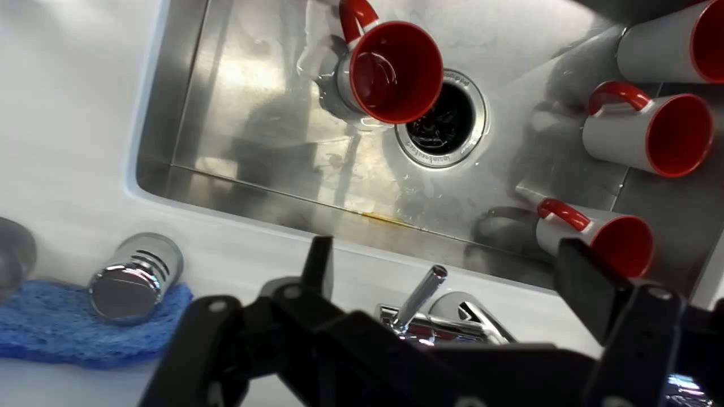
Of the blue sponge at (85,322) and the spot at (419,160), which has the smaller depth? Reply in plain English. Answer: In this photo, of the blue sponge at (85,322) and the spot at (419,160), the one closer to the camera is the blue sponge at (85,322).
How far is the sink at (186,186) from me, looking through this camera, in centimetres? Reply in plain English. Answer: The distance from the camera to the sink at (186,186) is 39.6 centimeters.
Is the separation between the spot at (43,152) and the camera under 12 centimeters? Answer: No
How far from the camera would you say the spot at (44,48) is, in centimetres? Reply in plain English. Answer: The camera's distance to the spot at (44,48) comes out to 25.6 centimeters.
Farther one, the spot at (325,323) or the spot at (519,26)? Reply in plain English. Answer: Of the pair the spot at (325,323) and the spot at (519,26), the one farther out is the spot at (519,26).
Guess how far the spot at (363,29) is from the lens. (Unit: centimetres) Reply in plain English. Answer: The spot at (363,29) is at a depth of 37.9 centimeters.
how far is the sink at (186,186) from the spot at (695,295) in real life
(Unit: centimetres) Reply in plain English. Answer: The direct distance between the spot at (695,295) and the sink at (186,186) works out to 56.1 centimeters.
